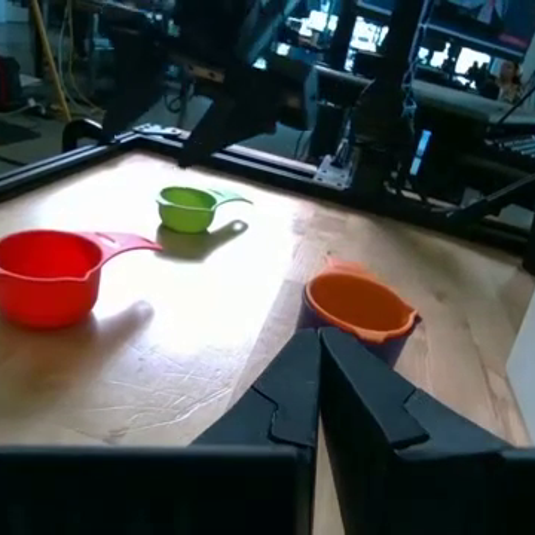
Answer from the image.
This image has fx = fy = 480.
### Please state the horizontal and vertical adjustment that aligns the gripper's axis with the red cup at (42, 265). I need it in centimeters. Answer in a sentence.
The sideways and vertical offset from the gripper's axis to the red cup at (42, 265) is 18.4 cm to the left and 6.2 cm down.

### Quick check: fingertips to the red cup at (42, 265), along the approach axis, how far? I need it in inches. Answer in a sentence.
Along where the gripper points, the separation between its tips and the red cup at (42, 265) is 9.6 in.

